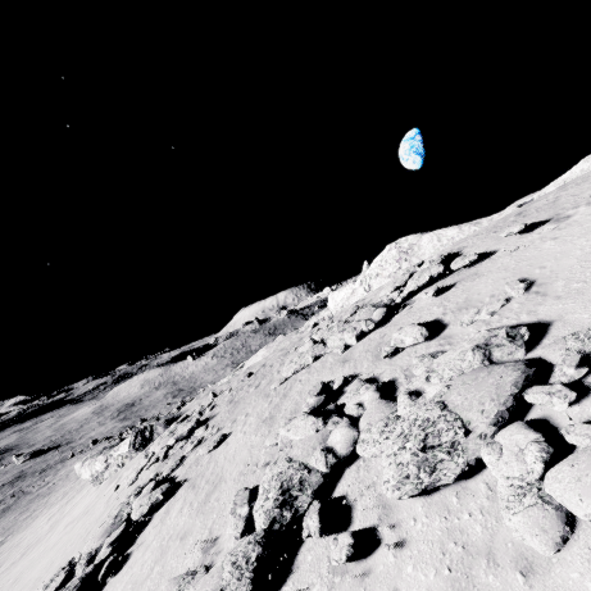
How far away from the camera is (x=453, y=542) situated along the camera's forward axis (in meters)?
5.10

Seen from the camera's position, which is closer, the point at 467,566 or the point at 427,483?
the point at 467,566

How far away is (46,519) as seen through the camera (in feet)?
107

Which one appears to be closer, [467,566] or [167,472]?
[467,566]

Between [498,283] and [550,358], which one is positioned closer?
[550,358]

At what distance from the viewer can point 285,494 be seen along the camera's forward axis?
7696 mm

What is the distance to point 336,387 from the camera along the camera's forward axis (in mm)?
10914

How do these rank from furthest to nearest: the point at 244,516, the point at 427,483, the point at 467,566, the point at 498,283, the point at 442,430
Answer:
the point at 498,283, the point at 244,516, the point at 442,430, the point at 427,483, the point at 467,566

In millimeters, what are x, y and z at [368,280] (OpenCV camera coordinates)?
(4278, -720, 24416)

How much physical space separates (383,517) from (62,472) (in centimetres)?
6798

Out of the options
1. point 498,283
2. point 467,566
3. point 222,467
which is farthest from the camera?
point 222,467

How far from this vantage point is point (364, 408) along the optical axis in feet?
29.0

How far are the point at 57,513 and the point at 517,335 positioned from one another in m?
39.4

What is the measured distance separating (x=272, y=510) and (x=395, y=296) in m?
8.94

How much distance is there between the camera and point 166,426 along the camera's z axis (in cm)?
2988

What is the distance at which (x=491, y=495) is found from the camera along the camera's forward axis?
5.31 metres

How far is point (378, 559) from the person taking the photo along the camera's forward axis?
563cm

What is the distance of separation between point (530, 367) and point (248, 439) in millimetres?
8680

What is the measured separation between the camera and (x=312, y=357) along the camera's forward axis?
1499 cm

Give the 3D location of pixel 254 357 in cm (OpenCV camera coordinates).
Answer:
(-353, 549, 3465)

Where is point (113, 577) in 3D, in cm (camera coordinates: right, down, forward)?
(-500, 778, 1043)

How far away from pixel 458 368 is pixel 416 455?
6.83ft

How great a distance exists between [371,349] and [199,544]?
22.5 feet
